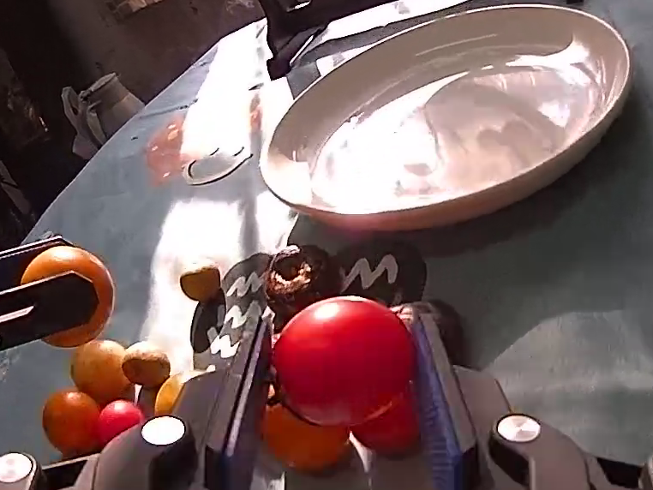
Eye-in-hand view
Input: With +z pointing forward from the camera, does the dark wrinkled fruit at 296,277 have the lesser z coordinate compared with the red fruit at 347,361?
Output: No
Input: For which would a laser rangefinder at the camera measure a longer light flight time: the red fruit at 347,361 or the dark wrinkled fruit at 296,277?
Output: The dark wrinkled fruit
